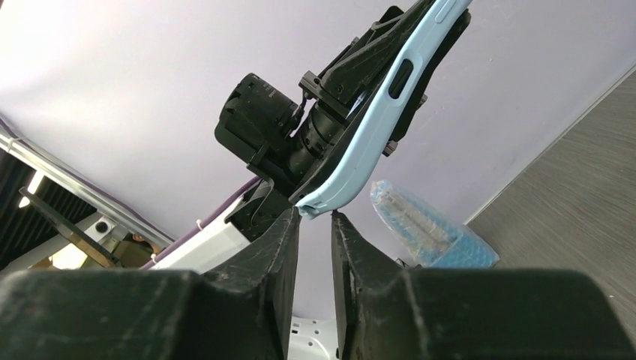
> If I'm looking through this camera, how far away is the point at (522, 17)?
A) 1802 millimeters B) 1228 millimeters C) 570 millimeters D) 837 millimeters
C)
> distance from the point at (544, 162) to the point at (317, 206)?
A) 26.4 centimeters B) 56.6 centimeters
B)
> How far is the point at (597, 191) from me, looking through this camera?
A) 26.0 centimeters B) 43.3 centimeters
B)
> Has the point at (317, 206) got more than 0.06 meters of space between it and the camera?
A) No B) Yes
B)
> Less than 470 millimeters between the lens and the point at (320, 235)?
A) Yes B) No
B)
